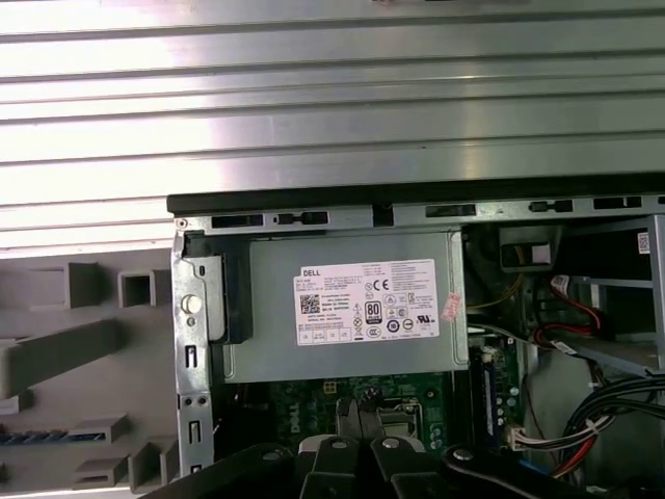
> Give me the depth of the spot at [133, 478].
It's roughly 328mm from the lens.
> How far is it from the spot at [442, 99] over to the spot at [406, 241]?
They're about 224mm apart.
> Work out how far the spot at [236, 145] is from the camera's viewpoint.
Depth: 382mm.
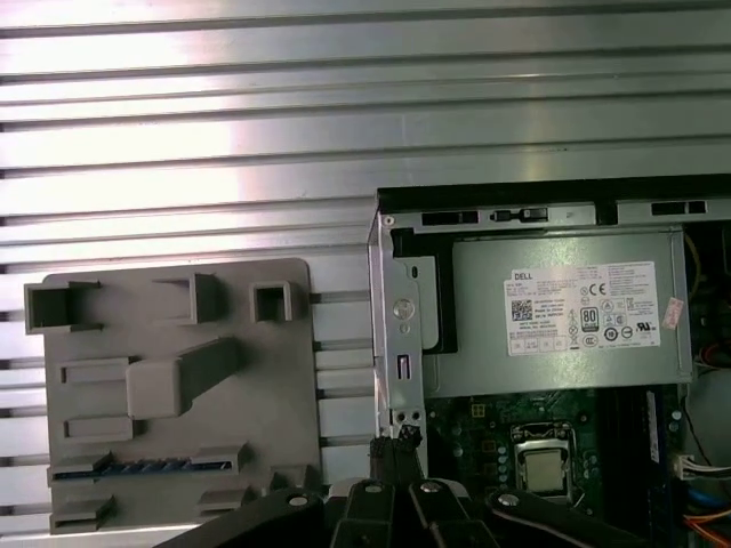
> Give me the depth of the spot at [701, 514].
It's roughly 335mm from the lens.
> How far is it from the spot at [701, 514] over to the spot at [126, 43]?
They're about 592mm apart.
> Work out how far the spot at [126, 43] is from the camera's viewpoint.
Depth: 381mm.
